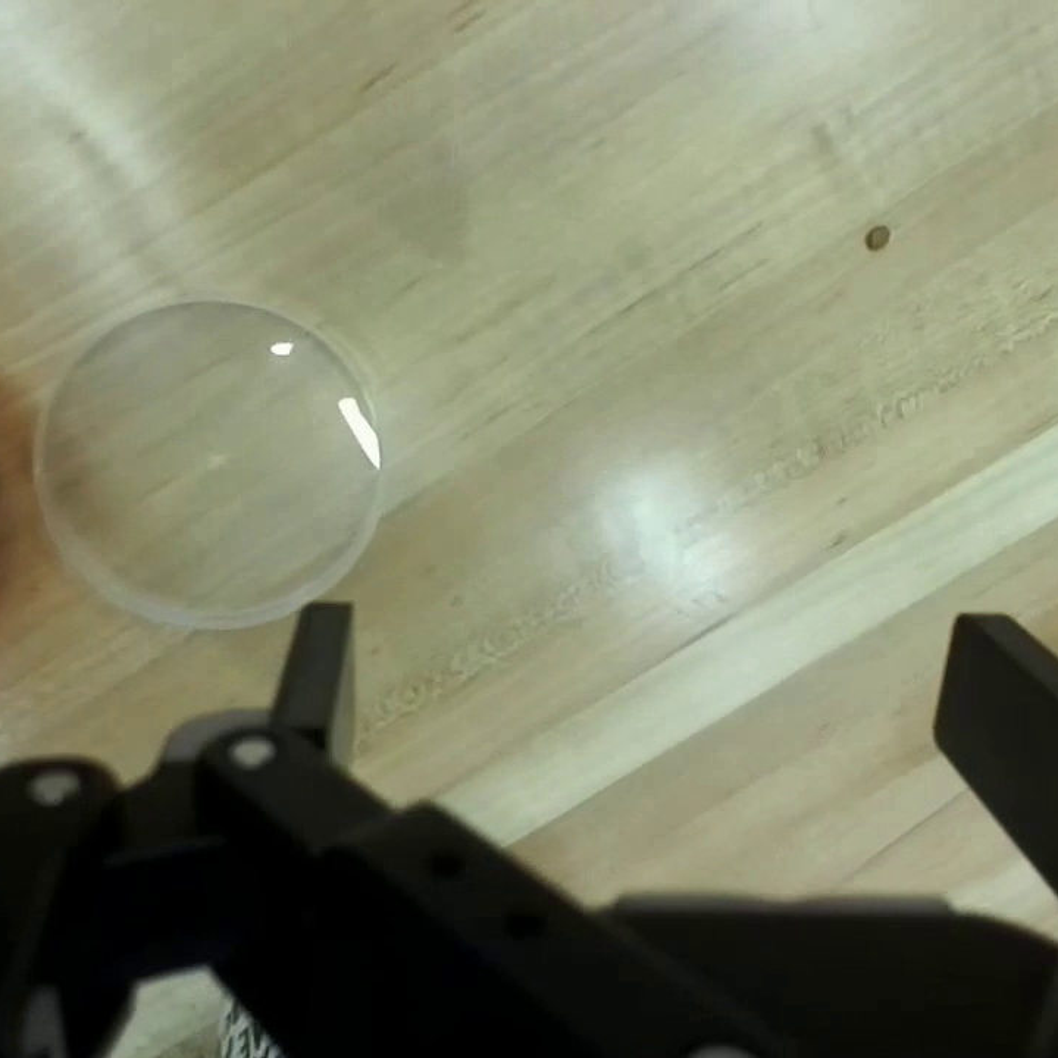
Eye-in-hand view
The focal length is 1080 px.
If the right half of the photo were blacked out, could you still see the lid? Yes
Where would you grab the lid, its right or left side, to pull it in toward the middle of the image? Right
